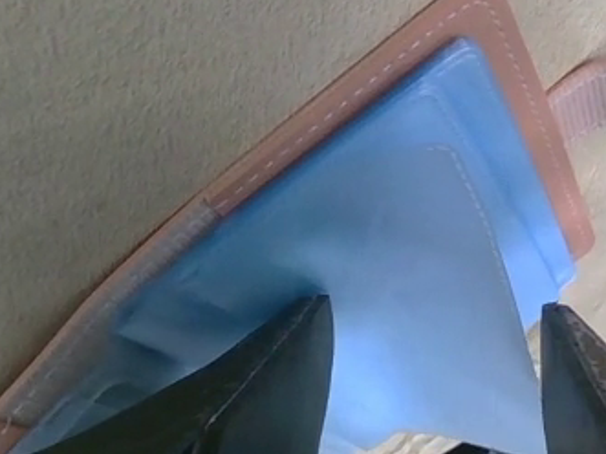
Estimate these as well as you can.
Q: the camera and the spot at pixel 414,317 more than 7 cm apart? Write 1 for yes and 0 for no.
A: 1
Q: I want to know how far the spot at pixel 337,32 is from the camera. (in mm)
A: ~119 mm
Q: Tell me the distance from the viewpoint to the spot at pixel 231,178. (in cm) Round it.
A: ~13 cm
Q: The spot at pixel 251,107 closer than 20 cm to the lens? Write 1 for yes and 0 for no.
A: 1
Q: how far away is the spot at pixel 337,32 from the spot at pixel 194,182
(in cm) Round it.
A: ~3 cm
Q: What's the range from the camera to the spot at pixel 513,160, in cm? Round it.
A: ~15 cm
